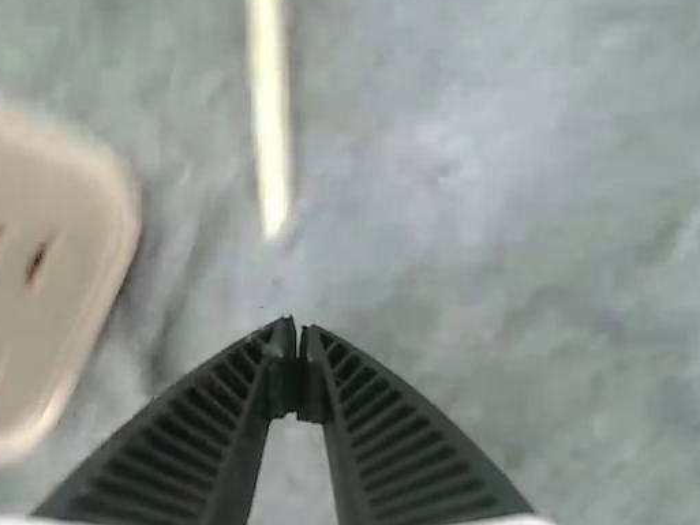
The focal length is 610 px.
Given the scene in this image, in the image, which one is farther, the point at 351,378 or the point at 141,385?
the point at 141,385

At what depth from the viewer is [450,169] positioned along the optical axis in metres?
0.140

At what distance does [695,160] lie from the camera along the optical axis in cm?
13.5

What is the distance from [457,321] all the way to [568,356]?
0.025 meters

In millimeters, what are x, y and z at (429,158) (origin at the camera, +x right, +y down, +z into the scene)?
(18, -24, 140)

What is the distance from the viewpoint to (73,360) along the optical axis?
5.69 inches

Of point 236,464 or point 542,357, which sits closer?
point 236,464

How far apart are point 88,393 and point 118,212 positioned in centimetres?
4.3

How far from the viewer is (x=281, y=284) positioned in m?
0.142

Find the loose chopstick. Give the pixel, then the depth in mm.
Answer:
[268, 79], 144 mm

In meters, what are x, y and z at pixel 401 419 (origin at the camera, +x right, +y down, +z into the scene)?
(0.008, 0.026, 0.101)

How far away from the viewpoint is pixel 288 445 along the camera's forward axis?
0.140m

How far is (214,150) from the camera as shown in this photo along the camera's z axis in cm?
14.4

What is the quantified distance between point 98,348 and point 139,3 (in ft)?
0.274

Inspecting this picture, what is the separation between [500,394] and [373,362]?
3.9 cm

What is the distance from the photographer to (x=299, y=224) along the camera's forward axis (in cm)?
14.2

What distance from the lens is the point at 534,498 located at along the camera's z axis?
0.135 metres

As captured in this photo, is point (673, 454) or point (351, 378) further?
point (673, 454)
